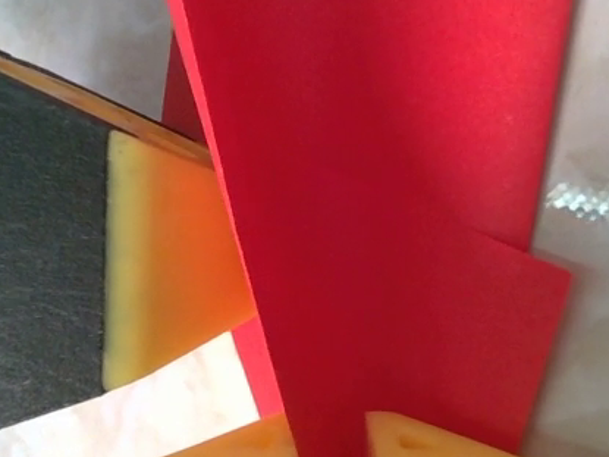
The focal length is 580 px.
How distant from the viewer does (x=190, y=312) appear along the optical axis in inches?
3.25

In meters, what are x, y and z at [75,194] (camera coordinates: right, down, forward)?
(-0.027, -0.004, 0.069)

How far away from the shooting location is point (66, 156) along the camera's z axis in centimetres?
6.9

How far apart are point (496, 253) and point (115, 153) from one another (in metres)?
0.051

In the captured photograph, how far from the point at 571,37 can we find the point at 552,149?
0.048 feet

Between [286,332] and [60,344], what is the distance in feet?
0.092

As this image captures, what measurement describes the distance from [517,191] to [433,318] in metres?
0.021

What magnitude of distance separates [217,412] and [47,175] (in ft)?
0.256

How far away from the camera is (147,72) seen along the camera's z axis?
0.471ft

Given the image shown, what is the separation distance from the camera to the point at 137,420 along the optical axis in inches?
6.05

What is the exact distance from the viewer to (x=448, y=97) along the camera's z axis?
0.080 metres

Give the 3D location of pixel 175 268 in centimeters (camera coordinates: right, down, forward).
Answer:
(-1.7, 0.5, 7.8)

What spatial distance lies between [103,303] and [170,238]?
0.039ft

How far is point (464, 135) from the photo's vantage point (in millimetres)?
79

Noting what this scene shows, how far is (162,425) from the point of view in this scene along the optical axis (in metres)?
0.145

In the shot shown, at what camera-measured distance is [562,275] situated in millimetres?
74

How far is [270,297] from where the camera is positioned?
0.077 m

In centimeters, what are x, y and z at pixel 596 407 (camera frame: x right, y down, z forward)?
(3.8, 2.3, 7.2)
